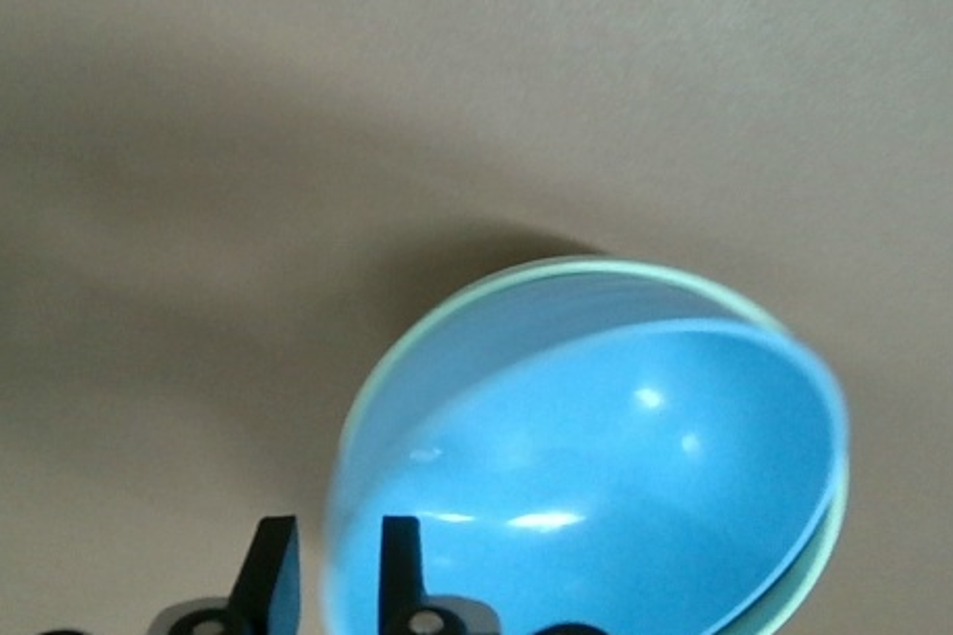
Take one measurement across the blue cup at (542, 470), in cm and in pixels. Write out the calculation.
True size ~ 14.4 cm
Opposite edges: (336, 473), (846, 466)
Size in the image = sqrt((846 - 336)**2 + (473 - 466)**2) = 510 px
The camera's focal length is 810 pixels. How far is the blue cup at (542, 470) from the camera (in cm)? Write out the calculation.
Depth = focal length * true size / size in the image = 810 * 14.4 / 510 = 22.9 cm
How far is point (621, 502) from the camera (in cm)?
24.6
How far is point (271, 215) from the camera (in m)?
0.249
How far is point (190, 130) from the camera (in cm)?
24.1
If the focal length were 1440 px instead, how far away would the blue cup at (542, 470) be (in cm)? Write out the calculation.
Depth = focal length * true size / size in the image = 1440 * 14.4 / 510 = 40.7 cm
